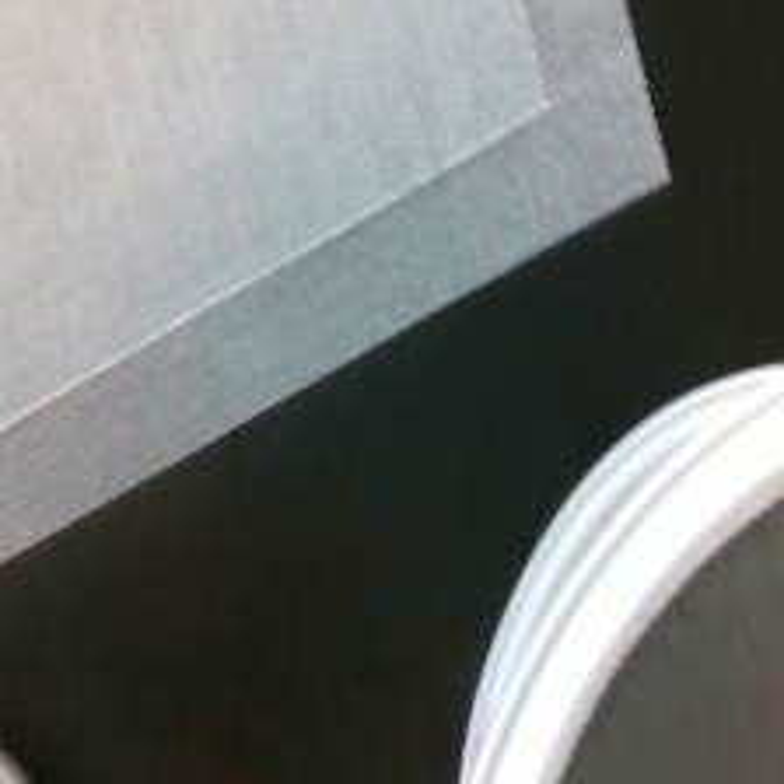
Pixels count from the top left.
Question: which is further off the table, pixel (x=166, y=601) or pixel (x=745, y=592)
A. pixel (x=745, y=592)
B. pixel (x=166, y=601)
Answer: A

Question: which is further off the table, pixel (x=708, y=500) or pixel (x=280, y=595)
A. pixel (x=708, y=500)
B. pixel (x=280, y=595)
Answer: A

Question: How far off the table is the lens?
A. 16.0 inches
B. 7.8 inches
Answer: A

